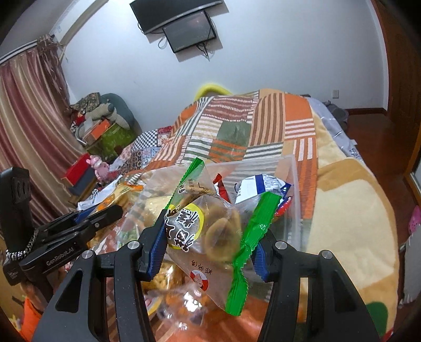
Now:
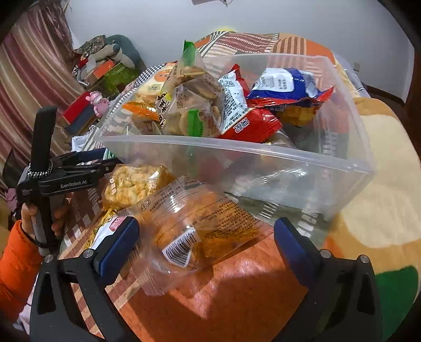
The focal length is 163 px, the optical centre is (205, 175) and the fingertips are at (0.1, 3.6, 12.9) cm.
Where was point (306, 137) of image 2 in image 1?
[277, 229]
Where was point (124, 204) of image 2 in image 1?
[151, 287]
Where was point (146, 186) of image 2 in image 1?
[165, 277]
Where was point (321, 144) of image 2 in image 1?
[286, 232]
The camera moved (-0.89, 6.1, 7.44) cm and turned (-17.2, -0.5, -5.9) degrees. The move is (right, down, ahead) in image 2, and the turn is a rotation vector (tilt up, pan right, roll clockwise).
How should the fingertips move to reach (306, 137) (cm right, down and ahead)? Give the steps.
In image 1: (277, 229)
Lens distortion: too large to triangulate
Estimated depth ~ 14.1 cm
Right of the camera ~ 10.4 cm
Down from the camera ~ -3.8 cm
Offset = (right, down, depth) - fingertips = (10.4, -3.8, 14.1) - (0.1, 3.6, 12.9) = (10.3, -7.4, 1.2) cm
Between the fingers? no
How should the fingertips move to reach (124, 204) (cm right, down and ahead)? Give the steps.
In image 1: (151, 287)
Lens distortion: too large to triangulate
Estimated depth ~ 13.9 cm
Right of the camera ~ -7.7 cm
Down from the camera ~ 2.8 cm
Offset = (right, down, depth) - fingertips = (-7.7, 2.8, 13.9) - (0.1, 3.6, 12.9) = (-7.8, -0.8, 1.0) cm
Between the fingers? no
